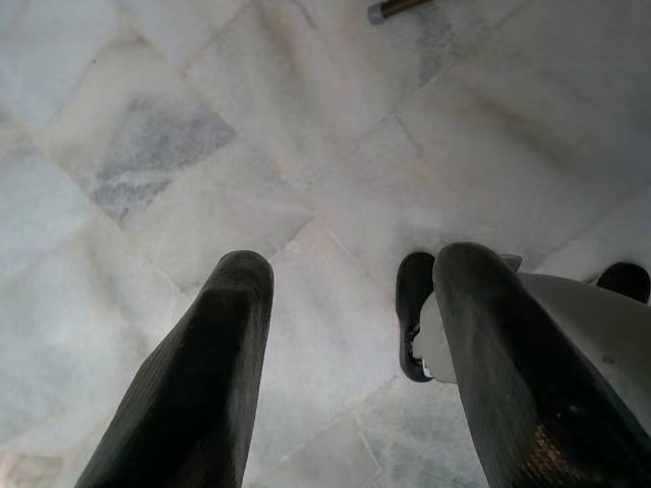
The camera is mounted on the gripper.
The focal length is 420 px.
Is the point at (96,121) or is the point at (467,318) the farther one from the camera?
Answer: The point at (96,121)
Say how far the point at (427,211) is from the point at (102,293).
Answer: 0.538 m
farther from camera: the point at (620,264) or the point at (28,411)?
Answer: The point at (28,411)
How far into the scene is the point at (102,293), counting from the camera?
Answer: 0.672 m
Say the depth of the point at (427,211).
Answer: 0.621 m
How far does the point at (245,162) lie from the point of view of this shot?
Answer: 0.642 m
